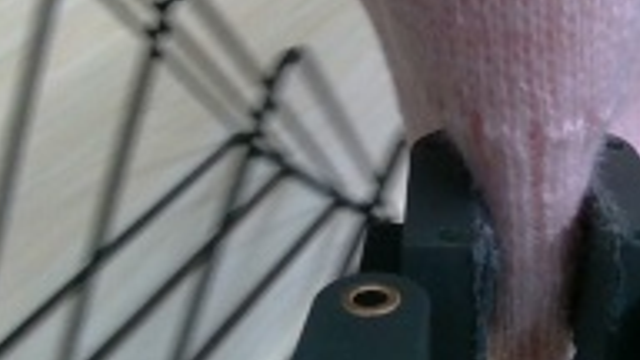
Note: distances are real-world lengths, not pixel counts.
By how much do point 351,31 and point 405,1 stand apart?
14.88 inches

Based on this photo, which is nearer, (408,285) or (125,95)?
(408,285)

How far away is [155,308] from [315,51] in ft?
0.590

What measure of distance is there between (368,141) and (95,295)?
0.495 ft

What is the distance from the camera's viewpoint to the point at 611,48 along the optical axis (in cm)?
7.3

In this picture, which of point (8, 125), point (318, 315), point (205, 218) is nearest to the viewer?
point (318, 315)

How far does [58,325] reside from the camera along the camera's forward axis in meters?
0.320

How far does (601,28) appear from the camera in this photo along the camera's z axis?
71mm

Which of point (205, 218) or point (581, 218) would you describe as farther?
point (205, 218)

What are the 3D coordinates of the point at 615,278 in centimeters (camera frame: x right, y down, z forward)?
(3.2, 1.1, 7.5)

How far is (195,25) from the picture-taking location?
1.433ft

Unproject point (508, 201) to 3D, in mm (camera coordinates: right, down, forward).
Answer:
(22, 3, 84)

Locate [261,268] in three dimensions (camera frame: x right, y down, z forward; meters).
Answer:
(-0.024, 0.040, 0.340)

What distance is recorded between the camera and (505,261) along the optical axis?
0.089m

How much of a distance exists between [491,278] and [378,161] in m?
0.297

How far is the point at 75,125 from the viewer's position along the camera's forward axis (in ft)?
1.271

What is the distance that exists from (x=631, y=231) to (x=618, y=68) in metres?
0.018

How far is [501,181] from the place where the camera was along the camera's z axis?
83 millimetres

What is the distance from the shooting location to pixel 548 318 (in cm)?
9.4

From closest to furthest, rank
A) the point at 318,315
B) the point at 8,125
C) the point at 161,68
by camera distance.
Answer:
the point at 318,315 → the point at 8,125 → the point at 161,68

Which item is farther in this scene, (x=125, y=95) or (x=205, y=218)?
(x=125, y=95)

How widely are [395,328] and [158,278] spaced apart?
0.914ft

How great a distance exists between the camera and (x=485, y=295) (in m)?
0.084
